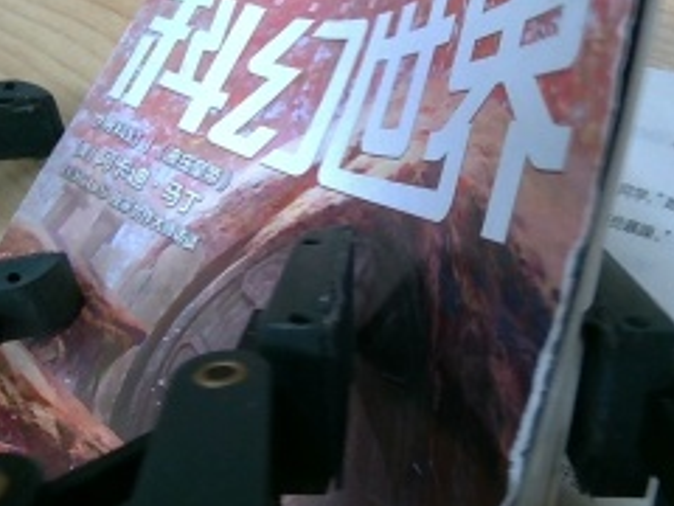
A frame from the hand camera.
How much larger is the depth of the spot at [240, 113] than that of the magazine at [360, 161], in metres? Leave out the unit.
0.047
How far away does the spot at [422, 423] sit from the point where this was shot, in metres? Leave out the unit.
0.088
how far apart the spot at [116, 136] and the magazine at [360, 161]
(in metres) Leave out the unit.
0.098
Give the depth of the spot at [585, 386] relative to the camera. (in metres) Leave out the unit.
0.074
What's nearer the camera in this picture, the spot at [366, 389] or the spot at [116, 136]?
spot at [366, 389]
Compute the norm of the vector from the spot at [240, 113] to the spot at [256, 271]. (in metres) Leave out the unit.
0.051
From the spot at [422, 423], how far is the spot at [383, 18], in metres? Leave out the unit.
0.100
How far back from the lens is the spot at [383, 18], in metres? Leave out the unit.
0.146
